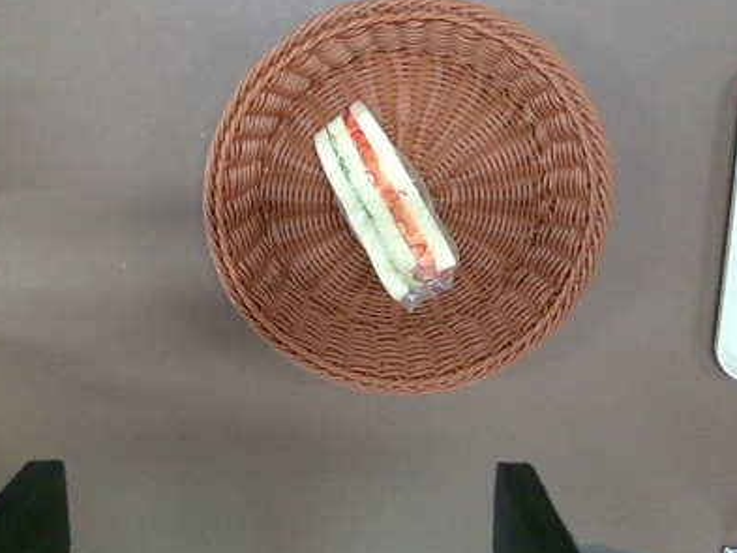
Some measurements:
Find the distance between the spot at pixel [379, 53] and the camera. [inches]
Approx. 20.8 inches
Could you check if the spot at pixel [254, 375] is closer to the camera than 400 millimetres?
No
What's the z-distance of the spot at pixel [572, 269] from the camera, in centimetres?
Approx. 54.3 centimetres
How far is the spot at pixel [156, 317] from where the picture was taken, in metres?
Approx. 0.601 metres
